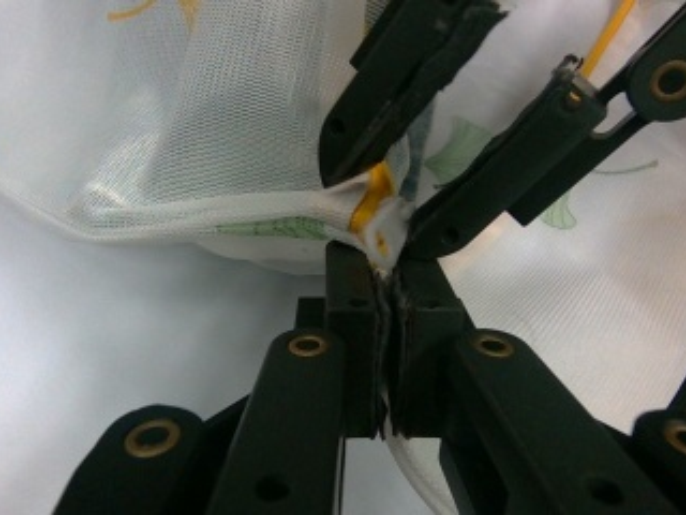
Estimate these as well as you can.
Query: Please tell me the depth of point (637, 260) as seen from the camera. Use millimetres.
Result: Estimated at 189mm.
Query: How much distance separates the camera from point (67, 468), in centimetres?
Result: Somewhere near 14.7cm.
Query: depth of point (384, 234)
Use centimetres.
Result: Depth: 9.8cm.
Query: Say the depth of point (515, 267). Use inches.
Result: It's roughly 7.3in from the lens.
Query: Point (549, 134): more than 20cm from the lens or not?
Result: No
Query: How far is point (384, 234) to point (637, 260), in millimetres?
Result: About 143mm, straight-line.
